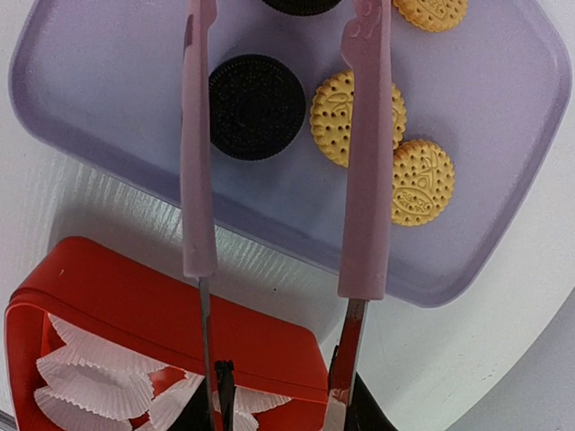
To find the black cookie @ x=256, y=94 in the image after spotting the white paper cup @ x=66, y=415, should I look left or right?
right
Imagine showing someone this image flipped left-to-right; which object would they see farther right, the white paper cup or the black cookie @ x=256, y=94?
the white paper cup
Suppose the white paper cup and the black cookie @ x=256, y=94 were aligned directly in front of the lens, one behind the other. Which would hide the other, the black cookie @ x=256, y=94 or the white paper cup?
the black cookie
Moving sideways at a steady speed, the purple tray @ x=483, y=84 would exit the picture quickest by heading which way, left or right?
right
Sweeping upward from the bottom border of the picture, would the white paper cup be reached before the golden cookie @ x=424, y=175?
yes
